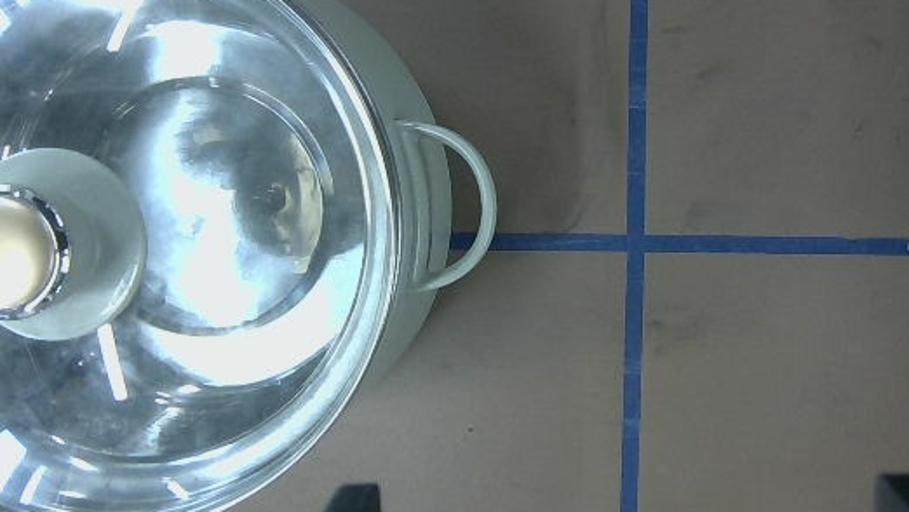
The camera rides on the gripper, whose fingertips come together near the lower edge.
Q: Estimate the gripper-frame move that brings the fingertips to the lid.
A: Left 19.6 centimetres, up 1.5 centimetres and forward 25.1 centimetres.
